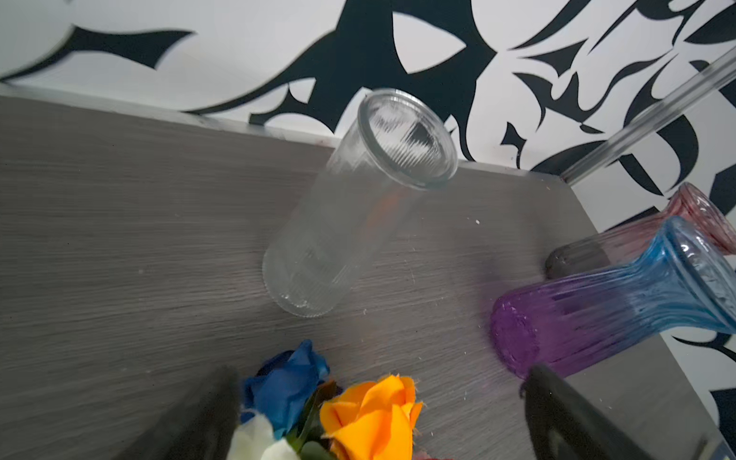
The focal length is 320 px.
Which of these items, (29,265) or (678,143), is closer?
(29,265)

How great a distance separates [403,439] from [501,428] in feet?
0.704

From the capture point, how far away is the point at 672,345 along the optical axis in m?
0.660

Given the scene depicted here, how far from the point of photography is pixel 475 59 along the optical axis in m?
0.426

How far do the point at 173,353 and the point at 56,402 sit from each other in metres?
0.064

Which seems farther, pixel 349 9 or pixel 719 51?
pixel 719 51

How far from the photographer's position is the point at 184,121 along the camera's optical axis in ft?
1.162

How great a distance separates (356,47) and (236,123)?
0.577ft

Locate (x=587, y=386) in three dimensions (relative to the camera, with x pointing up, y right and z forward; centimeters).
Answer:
(-20.3, 30.9, 45.5)

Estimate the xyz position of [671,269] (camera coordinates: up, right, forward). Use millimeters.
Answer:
(-30, 251, 257)

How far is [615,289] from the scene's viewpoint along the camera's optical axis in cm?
30.1

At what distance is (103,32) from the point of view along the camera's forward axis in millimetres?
291

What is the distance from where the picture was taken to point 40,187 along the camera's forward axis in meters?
0.266

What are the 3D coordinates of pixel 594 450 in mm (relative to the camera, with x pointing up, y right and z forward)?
(-38, 43, 62)

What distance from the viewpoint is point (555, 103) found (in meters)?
0.553

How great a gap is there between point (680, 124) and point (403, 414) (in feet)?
2.691

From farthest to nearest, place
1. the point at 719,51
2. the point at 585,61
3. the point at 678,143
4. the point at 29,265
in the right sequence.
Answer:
1. the point at 678,143
2. the point at 719,51
3. the point at 585,61
4. the point at 29,265

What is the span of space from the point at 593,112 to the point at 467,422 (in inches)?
23.51

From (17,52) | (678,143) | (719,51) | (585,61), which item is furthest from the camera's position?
(678,143)

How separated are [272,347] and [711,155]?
0.848 metres

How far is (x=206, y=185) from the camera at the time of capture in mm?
332

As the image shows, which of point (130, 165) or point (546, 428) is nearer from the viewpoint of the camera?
point (546, 428)

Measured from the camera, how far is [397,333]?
0.355m
